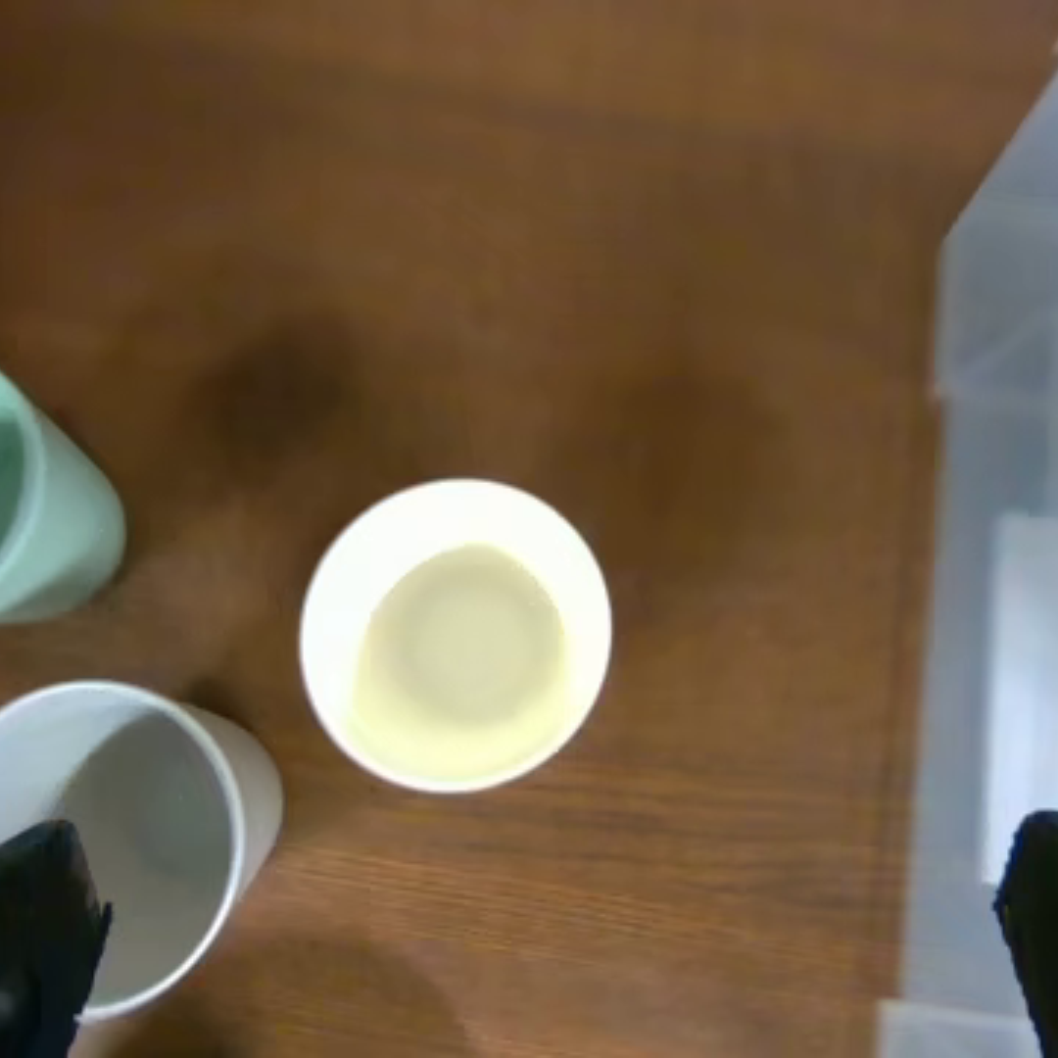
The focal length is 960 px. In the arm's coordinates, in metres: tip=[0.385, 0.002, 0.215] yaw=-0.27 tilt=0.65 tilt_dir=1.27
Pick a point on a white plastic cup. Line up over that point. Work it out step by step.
White plastic cup: pixel (92, 753)
Spot straight below the gripper: (535, 767)
Gap right in the picture ≈ -0.134 m
Gap up in the picture ≈ 0.003 m
Picture right, in the arm's axes = (cos(yaw), sin(yaw)) = (cos(-0.27), sin(-0.27)) = (0.964, -0.267)
Picture up, in the arm's axes = (-sin(yaw), cos(yaw)) = (0.267, 0.964)
Move = gap right × picture right + gap up × picture up = -0.134 × (0.964, -0.267) + 0.003 × (0.267, 0.964) = (-0.128, 0.039) m
New position = tip + move = (0.385, 0.002) + (-0.128, 0.039) = (0.257, 0.041) m
Distance to move = √((-0.128)² + 0.039²) = 0.134 m
Already lined up (within 0.02 m)? 0.134 ≥ 0.02, so no
